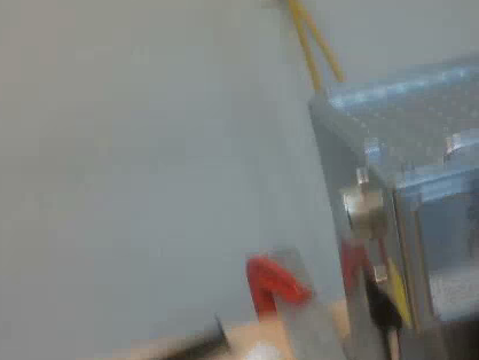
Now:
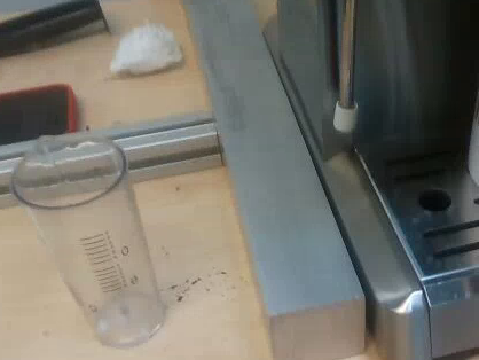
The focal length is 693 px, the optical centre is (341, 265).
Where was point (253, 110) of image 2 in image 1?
out of view
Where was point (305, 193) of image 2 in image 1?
out of view
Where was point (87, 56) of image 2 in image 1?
out of view
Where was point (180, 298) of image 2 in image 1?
out of view
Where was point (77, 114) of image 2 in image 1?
out of view
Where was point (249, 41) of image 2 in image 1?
[333, 353]
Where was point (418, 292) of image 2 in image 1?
out of view
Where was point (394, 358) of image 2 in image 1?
out of view
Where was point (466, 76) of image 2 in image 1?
out of view
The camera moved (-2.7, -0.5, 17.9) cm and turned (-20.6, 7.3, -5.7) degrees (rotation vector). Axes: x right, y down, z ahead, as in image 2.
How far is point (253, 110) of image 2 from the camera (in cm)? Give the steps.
In image 1: out of view, so can't triangulate
Estimated depth ≈ 46.5 cm
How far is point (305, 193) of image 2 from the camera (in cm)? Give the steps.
In image 1: out of view, so can't triangulate
Estimated depth ≈ 40.6 cm
